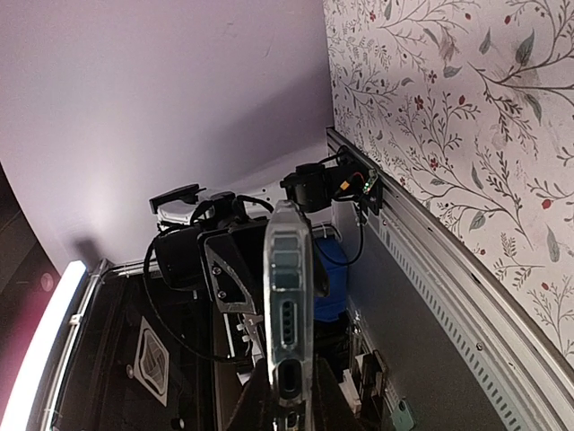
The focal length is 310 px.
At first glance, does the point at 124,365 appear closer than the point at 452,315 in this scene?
No

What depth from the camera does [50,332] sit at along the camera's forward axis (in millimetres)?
518

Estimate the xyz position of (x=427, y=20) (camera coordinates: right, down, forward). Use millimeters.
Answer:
(151, -210, 263)

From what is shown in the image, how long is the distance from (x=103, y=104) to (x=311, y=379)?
77.1 cm

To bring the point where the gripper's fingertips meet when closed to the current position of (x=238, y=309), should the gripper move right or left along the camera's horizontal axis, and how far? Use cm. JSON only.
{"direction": "left", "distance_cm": 3.9}

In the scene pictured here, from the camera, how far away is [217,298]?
0.24m

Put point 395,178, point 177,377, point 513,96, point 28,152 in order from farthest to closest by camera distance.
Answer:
1. point 177,377
2. point 28,152
3. point 395,178
4. point 513,96

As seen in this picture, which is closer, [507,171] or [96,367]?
[507,171]

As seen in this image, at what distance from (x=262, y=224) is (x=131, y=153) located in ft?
1.95

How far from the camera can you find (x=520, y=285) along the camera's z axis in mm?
219

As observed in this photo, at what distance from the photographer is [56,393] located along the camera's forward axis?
42.4cm

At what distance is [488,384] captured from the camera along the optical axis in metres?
0.27

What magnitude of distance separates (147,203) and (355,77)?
0.61m

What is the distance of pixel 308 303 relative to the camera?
0.07 meters

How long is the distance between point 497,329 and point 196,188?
581 mm

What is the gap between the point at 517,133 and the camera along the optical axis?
19.7cm

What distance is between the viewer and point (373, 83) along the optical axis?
441 mm

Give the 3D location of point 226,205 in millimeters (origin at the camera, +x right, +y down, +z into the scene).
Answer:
(-79, -11, 385)

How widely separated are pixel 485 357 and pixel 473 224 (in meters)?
0.16

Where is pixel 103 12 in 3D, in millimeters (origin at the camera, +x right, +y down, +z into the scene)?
(-424, -461, 505)

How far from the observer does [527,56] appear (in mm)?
159

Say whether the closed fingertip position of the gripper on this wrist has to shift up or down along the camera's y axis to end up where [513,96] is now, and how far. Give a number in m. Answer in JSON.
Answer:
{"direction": "up", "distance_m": 0.147}

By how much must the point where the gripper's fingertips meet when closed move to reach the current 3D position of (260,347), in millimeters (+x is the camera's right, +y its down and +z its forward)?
(-29, 77, 184)

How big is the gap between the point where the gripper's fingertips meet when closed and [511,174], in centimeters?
24.2

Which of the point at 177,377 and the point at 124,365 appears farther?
the point at 177,377

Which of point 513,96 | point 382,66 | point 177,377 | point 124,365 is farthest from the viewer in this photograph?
point 177,377

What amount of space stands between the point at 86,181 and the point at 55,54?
0.35 m
